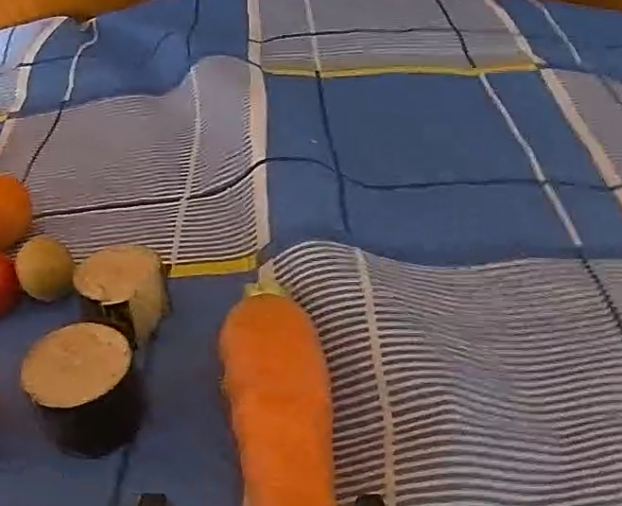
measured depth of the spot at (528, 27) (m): 0.368
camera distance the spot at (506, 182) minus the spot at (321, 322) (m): 0.070
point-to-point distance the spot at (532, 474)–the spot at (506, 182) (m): 0.144
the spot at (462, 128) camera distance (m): 0.287
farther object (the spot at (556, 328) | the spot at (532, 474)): spot at (556, 328)
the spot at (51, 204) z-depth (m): 0.268
